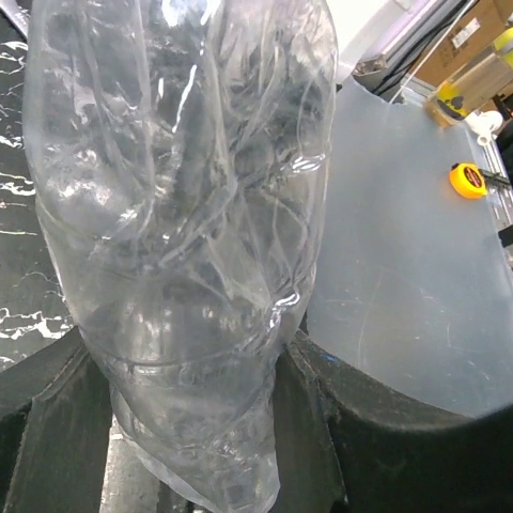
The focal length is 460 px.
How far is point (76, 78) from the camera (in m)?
0.081
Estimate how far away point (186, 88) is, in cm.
7.9
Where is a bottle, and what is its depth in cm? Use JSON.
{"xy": [179, 88], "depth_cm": 7.9}
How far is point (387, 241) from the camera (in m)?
0.604
